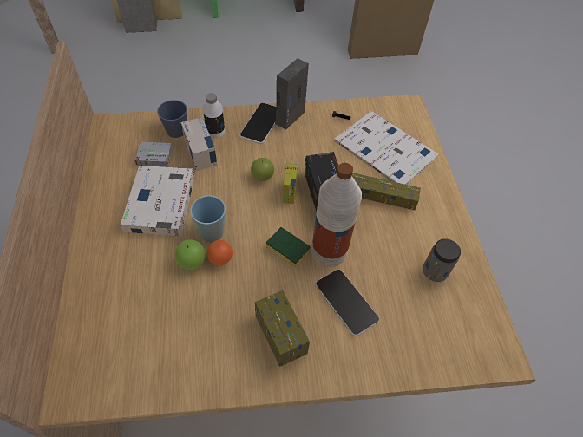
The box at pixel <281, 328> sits 39.1 inches from the camera.
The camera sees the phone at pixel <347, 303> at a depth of 43.5 inches.
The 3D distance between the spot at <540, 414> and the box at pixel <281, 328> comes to 43.4 inches.
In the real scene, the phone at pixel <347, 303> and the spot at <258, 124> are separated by 24.2 inches, point to point.
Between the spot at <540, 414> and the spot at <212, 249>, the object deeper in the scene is the spot at <540, 414>.
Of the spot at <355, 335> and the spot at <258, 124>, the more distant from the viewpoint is the spot at <258, 124>.
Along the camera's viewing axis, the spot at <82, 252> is 45.8 inches out.
